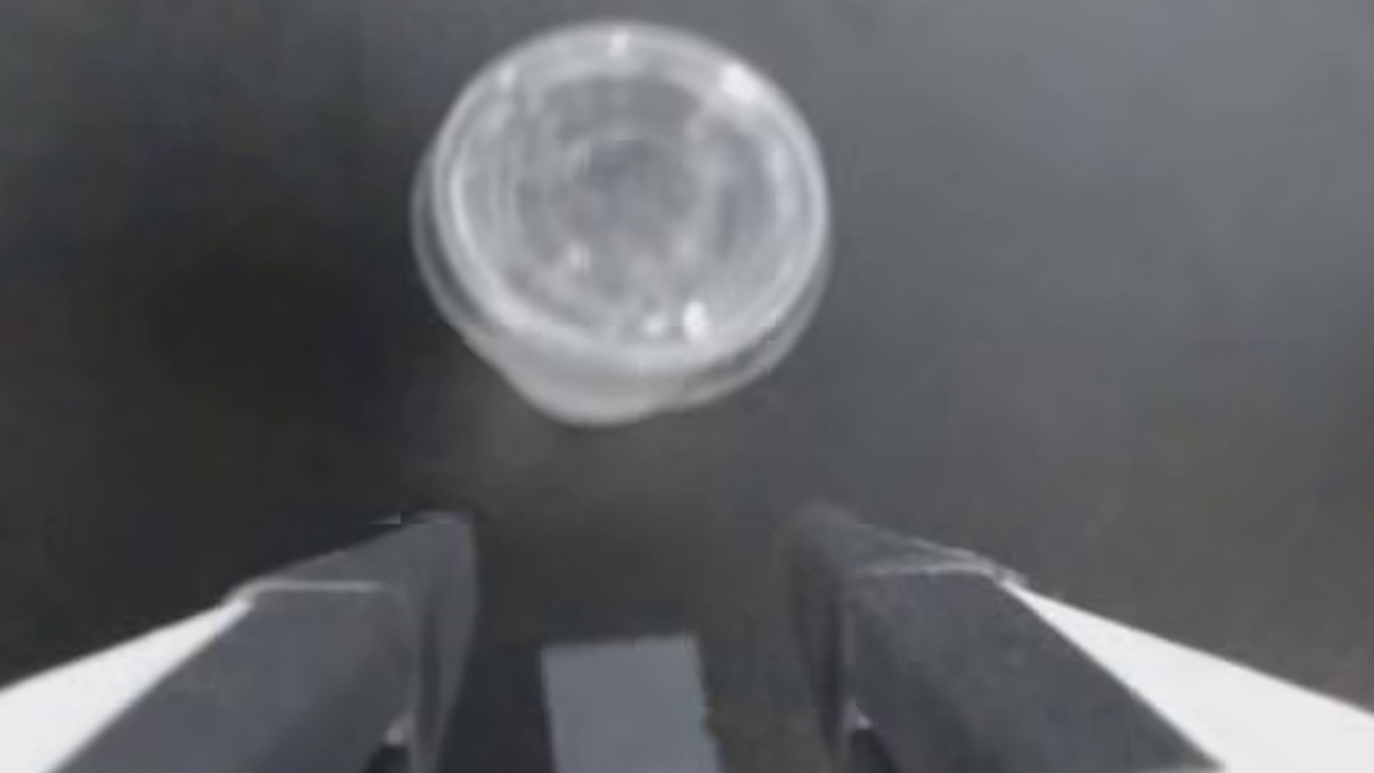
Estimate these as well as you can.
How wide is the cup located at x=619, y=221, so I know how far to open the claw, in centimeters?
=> 5.3cm
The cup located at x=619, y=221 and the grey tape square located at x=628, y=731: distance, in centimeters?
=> 6.2cm
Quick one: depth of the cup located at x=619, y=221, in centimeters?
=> 22.3cm
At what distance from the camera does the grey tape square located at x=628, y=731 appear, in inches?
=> 8.2in
